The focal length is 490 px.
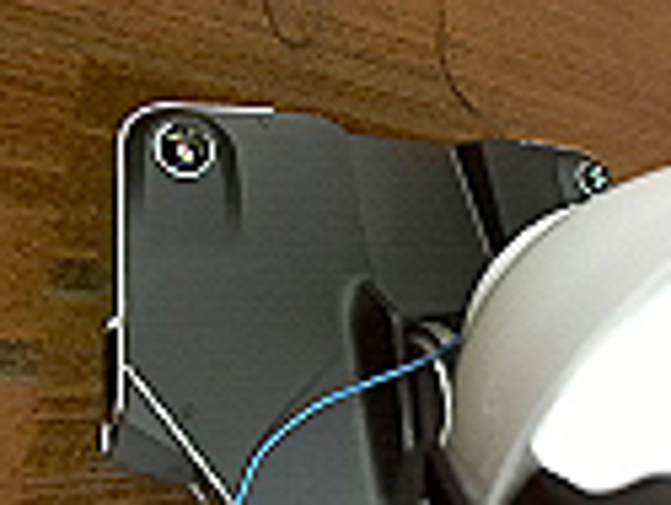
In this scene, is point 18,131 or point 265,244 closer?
point 265,244

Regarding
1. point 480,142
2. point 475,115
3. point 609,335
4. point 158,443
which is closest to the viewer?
point 609,335

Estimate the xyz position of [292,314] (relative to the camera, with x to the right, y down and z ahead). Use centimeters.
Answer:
(-3.9, 5.7, 45.6)

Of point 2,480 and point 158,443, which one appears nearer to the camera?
point 158,443

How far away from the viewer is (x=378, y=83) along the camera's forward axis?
813 mm

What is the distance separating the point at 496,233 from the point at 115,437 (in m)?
0.454

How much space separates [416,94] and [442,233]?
33.7 cm

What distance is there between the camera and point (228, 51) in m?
0.767

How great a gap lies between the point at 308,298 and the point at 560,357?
325 mm

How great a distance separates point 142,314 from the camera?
424 millimetres

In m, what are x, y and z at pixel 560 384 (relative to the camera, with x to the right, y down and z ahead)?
(0.073, 0.043, 0.151)

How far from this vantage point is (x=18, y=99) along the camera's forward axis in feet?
2.290

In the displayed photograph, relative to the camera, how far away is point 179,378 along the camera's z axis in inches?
16.26

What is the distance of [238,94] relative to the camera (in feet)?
2.514

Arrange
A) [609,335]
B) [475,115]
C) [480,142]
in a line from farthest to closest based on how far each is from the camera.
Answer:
[475,115] → [480,142] → [609,335]

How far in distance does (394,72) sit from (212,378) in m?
0.615

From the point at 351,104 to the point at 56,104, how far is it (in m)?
0.420

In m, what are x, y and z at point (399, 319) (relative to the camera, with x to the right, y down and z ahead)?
(0.058, 0.060, 0.433)

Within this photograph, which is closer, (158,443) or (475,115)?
(158,443)

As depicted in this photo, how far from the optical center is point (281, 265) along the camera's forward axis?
1.546ft

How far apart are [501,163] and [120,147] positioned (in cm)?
44.4

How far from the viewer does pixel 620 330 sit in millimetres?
156

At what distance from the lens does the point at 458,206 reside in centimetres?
62.3
